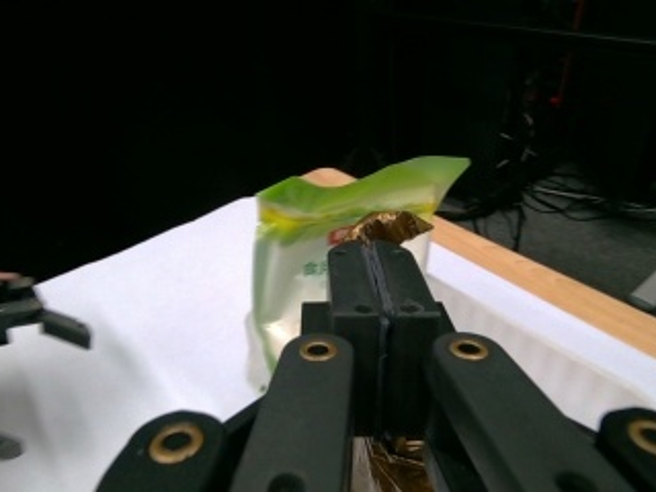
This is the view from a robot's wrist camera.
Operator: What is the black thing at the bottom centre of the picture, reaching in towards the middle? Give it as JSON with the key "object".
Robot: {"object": "robot gripper"}
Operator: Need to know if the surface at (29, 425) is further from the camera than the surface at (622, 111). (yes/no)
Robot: No
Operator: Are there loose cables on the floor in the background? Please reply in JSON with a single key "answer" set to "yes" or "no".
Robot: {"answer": "yes"}
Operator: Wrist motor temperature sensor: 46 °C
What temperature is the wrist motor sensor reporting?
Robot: 46 °C
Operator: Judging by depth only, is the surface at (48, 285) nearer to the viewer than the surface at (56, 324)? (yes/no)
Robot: No
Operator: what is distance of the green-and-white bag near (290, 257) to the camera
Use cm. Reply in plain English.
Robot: The green-and-white bag near (290, 257) lies at roughly 29.4 cm from the camera.
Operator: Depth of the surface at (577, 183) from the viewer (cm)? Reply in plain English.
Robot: The surface at (577, 183) lies at roughly 189.3 cm from the camera.
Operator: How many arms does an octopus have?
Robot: An octopus has eight arms.
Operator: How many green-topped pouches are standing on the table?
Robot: There is one green-topped pouch.
